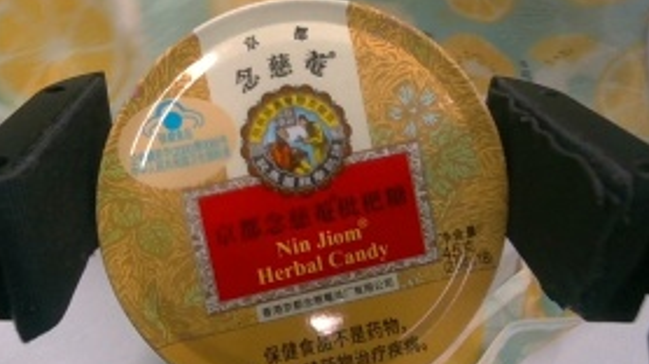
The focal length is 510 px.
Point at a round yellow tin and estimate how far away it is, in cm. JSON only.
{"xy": [299, 187], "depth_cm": 7.7}
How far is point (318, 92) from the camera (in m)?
0.077
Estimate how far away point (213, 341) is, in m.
0.078
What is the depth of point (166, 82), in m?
0.076
